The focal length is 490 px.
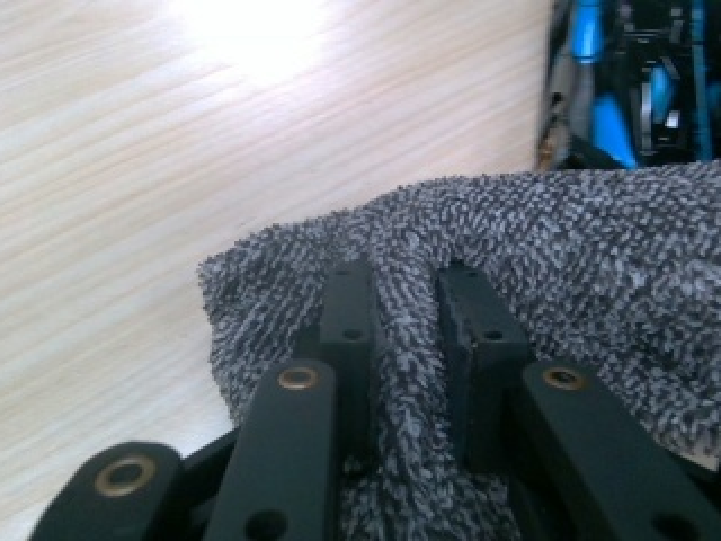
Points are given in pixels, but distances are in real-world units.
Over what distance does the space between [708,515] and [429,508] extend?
0.037m

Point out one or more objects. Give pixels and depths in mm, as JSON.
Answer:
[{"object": "grey looped-pile terry cloth", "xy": [602, 296], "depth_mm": 88}]

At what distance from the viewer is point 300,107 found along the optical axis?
17.0 centimetres

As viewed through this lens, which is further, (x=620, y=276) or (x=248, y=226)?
(x=248, y=226)

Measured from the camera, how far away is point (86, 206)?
0.493 ft

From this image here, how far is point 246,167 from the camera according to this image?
158 millimetres

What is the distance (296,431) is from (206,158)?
0.122 m

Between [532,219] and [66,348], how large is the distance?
0.399 ft

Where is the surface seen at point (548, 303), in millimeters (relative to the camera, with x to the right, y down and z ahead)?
(35, 6, 92)

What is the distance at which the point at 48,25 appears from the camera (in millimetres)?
185

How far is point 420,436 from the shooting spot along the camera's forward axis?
0.252 feet

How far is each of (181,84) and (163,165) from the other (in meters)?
0.036

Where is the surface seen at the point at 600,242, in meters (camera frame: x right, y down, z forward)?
(0.043, -0.005, 0.087)

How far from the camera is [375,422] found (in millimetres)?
78

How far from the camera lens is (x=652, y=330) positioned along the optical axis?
8.5cm

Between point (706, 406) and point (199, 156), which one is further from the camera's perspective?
point (199, 156)

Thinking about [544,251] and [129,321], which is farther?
[129,321]

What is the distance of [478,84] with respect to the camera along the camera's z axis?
17.7cm
